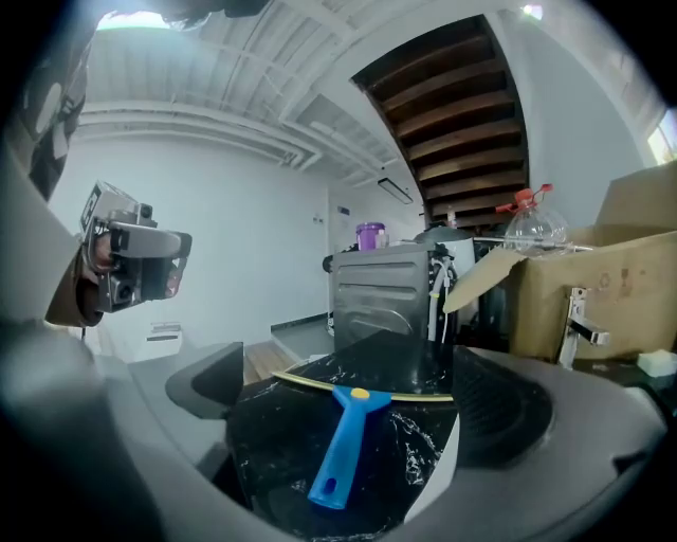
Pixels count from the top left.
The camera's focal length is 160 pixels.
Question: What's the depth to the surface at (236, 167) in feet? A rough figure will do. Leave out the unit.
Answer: 5

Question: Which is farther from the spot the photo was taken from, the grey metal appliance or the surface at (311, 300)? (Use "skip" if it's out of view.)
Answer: surface at (311, 300)

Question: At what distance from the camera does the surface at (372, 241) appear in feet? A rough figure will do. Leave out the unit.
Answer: 3

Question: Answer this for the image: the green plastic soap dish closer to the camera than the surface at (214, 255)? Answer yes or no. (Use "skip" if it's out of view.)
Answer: skip

